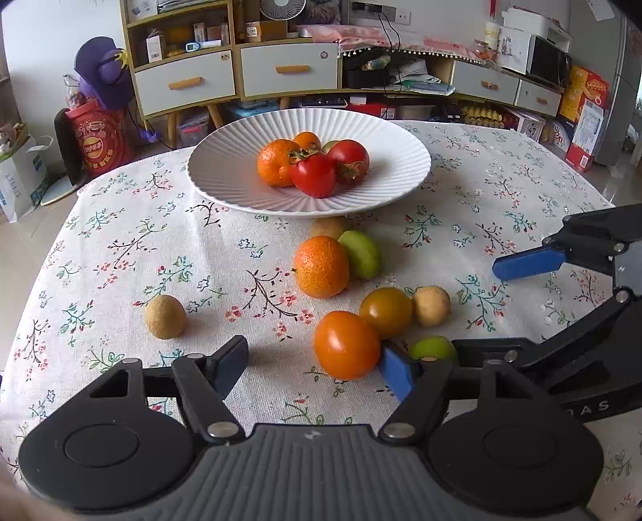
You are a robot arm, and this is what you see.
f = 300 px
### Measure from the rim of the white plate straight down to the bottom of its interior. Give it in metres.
0.033

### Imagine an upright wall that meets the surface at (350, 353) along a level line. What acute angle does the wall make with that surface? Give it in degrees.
59

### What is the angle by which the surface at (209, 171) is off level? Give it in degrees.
30

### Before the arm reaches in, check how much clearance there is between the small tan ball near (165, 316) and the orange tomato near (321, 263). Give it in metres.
0.068

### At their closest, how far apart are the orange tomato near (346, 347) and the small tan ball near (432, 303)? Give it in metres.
0.034

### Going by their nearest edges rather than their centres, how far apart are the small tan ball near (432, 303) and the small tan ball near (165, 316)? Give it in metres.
0.132

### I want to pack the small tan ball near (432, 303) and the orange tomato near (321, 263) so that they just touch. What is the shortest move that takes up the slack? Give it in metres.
0.039

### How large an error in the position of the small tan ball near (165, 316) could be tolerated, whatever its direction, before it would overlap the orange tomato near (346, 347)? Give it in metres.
0.077

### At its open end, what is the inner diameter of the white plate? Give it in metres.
0.194

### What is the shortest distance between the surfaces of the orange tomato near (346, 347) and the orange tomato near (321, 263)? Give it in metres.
0.022

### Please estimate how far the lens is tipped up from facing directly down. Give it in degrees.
44

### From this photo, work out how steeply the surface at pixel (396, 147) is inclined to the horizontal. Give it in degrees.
29

